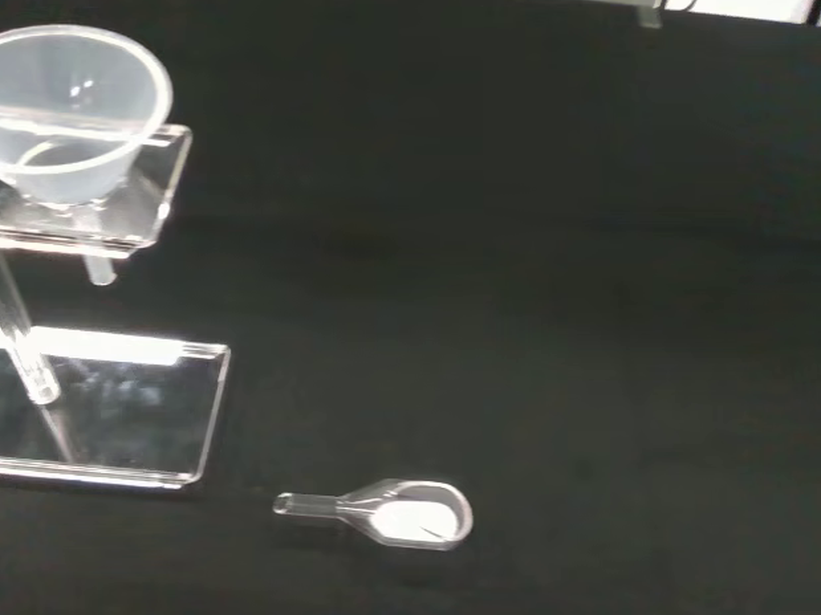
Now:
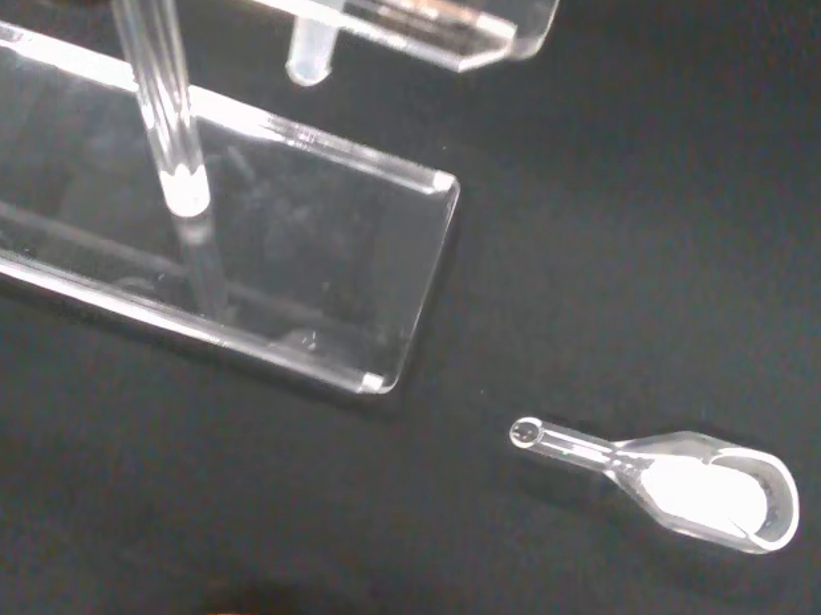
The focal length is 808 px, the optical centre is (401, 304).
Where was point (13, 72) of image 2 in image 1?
out of view
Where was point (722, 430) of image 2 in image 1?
[421, 480]
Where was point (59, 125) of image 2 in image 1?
out of view
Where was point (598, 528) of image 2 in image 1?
[342, 558]
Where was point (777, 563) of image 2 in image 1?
[467, 557]
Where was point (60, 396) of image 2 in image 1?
out of view
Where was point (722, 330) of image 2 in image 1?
[415, 418]
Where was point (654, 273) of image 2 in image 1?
[367, 391]
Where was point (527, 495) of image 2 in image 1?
[291, 547]
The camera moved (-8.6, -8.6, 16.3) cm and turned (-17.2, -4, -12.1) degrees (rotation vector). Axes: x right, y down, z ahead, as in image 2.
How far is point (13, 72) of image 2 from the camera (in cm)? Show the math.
Same point in image 1: out of view, so can't triangulate
Depth by eye ≈ 33.0 cm
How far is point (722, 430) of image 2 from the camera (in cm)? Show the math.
Same point in image 1: (421, 480)
Lens distortion: small
Without the rotation = (421, 480) rotated by (17.2, 4, 12.1) degrees = (465, 243)
Disparity in x = 465 − 722 = -257 px
Pixels from centre = 465 − 401 = 64 px
Depth = (focal length × move right − pixels from centre × move ahead) / disparity = (808 × (-8.6) − 64 × 16.3) / (-257) = (-6948.8 − 1043.2) / (-257) = -7992 / (-257) = 31.1 cm
